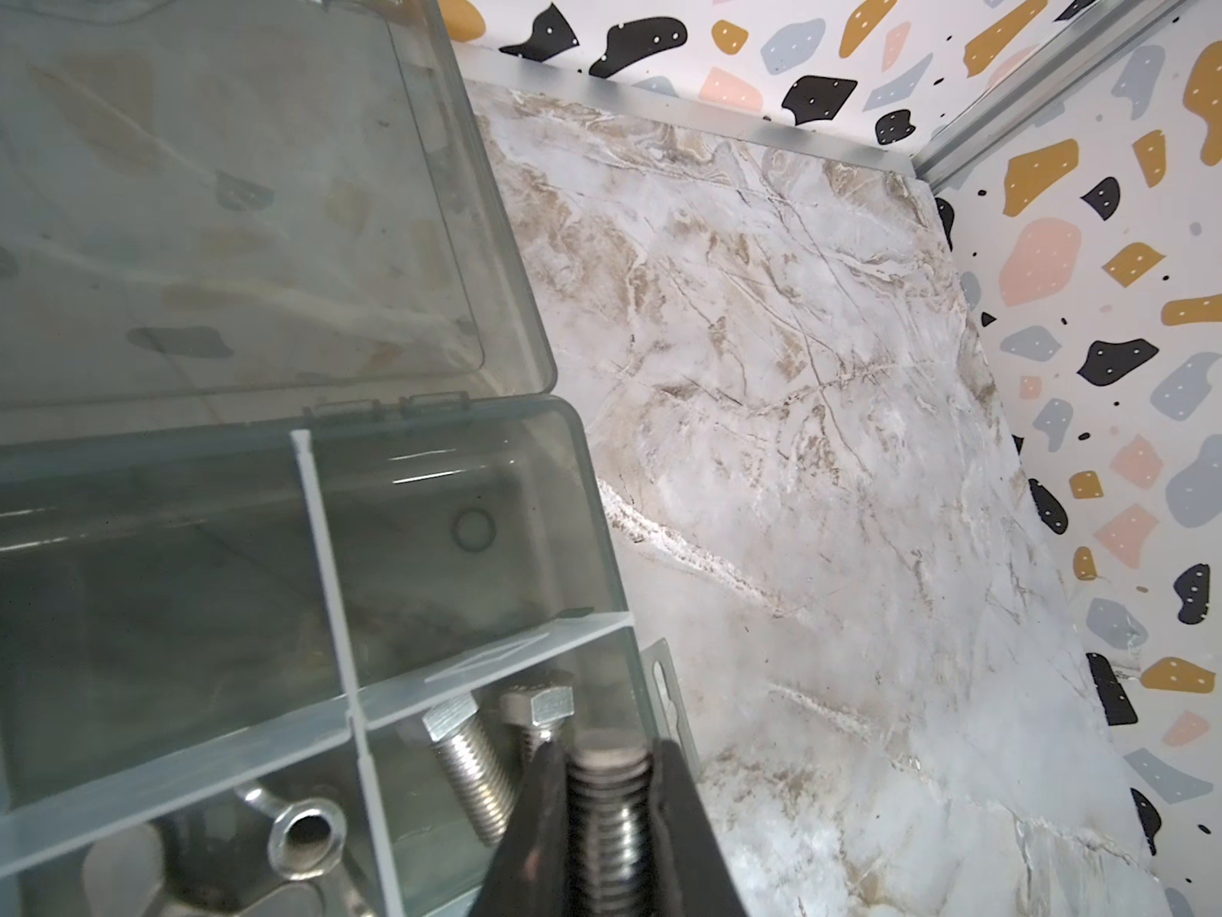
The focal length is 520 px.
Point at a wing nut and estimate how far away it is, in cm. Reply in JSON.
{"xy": [300, 834], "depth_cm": 13.3}
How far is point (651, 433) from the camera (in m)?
0.231
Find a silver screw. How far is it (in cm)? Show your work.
Location: (609, 834)
Edge pixels: (569, 823), (650, 821)
Span in pixels = sqrt((650 - 569)**2 + (823 - 821)**2) = 81 px
Real span ~ 1.2 cm
Depth = focal length * real span / span in pixels = 520 * 1.2 / 81 = 7.7 cm
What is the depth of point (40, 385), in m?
0.138
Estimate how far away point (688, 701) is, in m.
0.212
